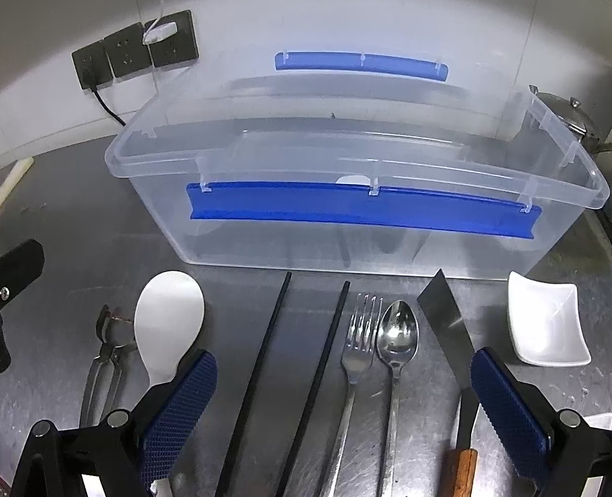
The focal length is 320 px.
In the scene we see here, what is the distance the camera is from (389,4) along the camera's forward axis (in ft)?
0.970

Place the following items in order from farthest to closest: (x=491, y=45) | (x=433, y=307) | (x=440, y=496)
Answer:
(x=491, y=45)
(x=433, y=307)
(x=440, y=496)

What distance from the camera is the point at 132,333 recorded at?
234mm

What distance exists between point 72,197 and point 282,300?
35.5cm

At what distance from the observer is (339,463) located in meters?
0.164

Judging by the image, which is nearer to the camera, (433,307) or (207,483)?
(207,483)

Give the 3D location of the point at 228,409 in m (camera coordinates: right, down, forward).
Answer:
(-0.056, 0.111, 0.194)

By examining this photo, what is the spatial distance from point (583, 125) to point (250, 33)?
0.417 metres

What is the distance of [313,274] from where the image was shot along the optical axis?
0.260 metres

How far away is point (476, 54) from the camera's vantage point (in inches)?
12.58

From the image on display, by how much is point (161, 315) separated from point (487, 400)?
234mm

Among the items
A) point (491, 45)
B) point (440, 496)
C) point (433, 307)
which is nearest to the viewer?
point (440, 496)

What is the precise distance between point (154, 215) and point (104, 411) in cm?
16.5

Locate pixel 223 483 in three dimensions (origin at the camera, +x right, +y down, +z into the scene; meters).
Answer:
(-0.060, 0.154, 0.161)

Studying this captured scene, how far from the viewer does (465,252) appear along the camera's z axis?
208mm

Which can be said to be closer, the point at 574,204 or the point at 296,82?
the point at 574,204

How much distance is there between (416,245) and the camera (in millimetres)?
208

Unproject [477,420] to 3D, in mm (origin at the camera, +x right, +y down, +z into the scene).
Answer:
(112, 116, 165)

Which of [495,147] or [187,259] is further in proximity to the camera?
[495,147]

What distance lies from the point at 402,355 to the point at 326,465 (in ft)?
0.311

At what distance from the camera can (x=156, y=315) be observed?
0.234 m

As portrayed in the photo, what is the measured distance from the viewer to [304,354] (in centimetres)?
21.8

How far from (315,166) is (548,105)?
0.272 metres
